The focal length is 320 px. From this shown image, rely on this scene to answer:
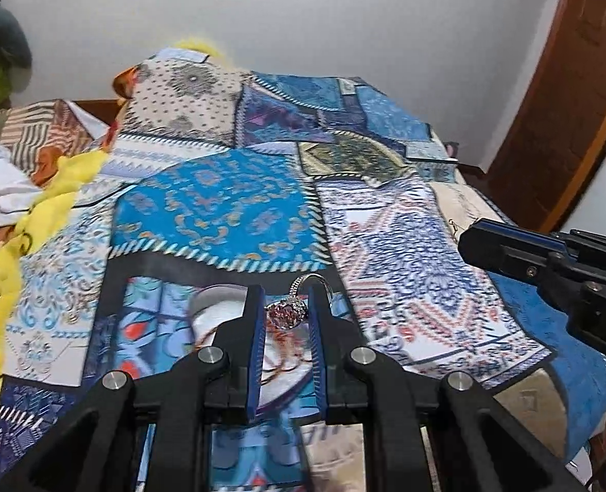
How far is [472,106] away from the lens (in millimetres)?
1717

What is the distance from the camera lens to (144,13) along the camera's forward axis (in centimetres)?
96.8

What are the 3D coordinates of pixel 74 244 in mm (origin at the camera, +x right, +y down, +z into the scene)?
(-213, 4, 241)

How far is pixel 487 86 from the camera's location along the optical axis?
5.298ft

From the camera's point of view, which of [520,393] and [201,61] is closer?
[520,393]

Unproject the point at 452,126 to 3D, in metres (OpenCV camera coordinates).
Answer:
(0.991, -0.756, 1.806)

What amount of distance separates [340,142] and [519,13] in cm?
194.4

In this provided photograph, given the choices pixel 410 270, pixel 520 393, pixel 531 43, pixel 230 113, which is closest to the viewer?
pixel 520 393

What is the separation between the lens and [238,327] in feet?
0.315

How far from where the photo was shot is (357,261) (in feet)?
1.040

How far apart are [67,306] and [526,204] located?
216.1cm

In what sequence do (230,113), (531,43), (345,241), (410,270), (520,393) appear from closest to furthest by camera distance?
(520,393)
(410,270)
(345,241)
(230,113)
(531,43)

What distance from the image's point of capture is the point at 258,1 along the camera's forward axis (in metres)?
1.070

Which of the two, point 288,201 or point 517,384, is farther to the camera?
point 288,201

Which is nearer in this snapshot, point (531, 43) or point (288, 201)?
point (288, 201)

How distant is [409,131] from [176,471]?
0.854 metres

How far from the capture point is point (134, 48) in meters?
1.071

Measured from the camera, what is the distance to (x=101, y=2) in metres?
0.852

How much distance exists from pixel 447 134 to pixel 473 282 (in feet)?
6.280

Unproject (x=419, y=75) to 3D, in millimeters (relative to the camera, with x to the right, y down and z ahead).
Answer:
(665, -932, 1500)

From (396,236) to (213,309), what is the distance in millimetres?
195

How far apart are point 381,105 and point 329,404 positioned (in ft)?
2.814

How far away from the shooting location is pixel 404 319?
0.788ft
